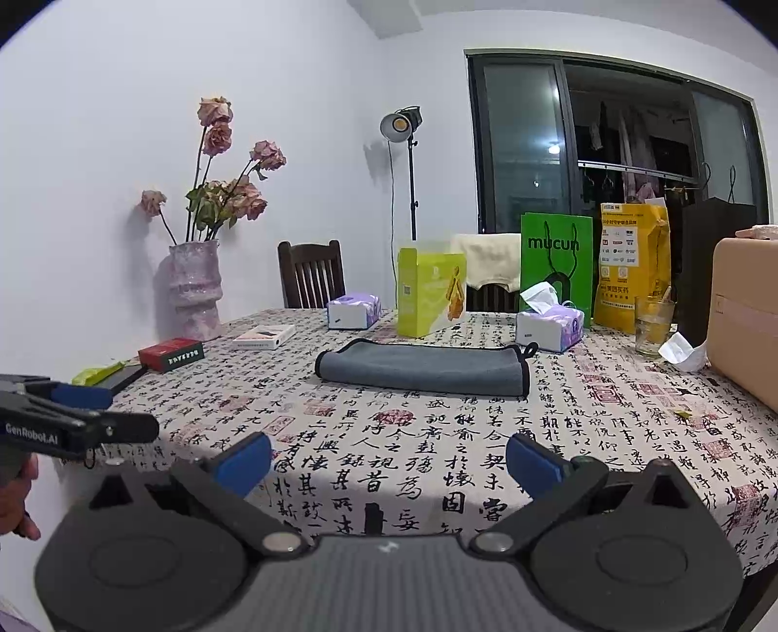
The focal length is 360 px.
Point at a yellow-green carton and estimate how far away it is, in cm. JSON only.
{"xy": [431, 275], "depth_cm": 73.7}
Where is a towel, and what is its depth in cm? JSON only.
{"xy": [492, 255], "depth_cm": 161.7}
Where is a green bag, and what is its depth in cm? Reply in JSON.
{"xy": [557, 253], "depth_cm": 75.9}
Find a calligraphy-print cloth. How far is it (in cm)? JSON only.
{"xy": [403, 462], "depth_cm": 31.9}
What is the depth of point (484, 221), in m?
2.18
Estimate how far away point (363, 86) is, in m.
1.75
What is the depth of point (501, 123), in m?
1.99
